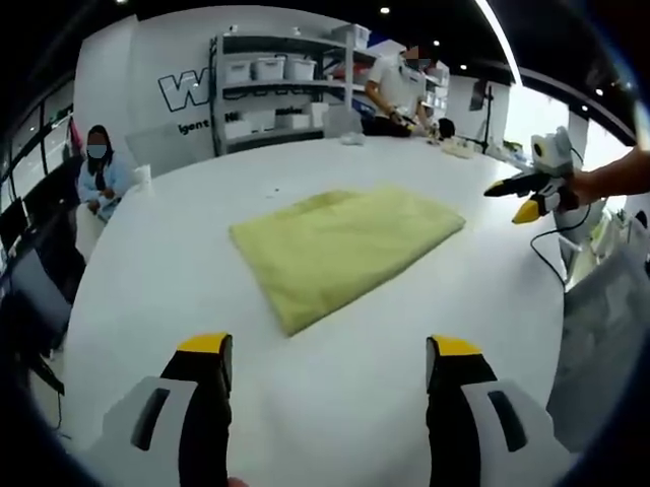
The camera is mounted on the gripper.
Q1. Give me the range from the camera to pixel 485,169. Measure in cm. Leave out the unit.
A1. 85.1

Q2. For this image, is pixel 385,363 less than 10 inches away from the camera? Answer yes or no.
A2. Yes.

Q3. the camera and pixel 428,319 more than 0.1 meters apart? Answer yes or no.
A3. Yes.

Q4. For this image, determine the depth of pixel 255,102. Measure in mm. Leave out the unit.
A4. 2101

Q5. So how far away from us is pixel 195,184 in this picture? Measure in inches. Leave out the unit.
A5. 21.1

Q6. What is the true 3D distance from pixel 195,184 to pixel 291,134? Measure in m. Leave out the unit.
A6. 2.350

